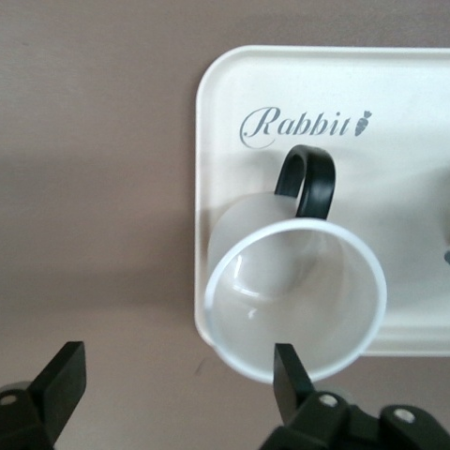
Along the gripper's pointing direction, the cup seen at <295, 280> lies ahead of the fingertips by 11.0 cm.
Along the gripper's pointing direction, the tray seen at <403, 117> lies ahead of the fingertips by 8.7 cm.
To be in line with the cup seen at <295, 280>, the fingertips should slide 8.1 cm right.
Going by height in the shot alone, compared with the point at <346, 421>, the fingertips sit higher.
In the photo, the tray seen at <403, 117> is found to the right of the gripper.
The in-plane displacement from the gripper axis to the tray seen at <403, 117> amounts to 14.4 cm right and 12.9 cm up.
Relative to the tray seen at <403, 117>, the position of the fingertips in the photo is lower.
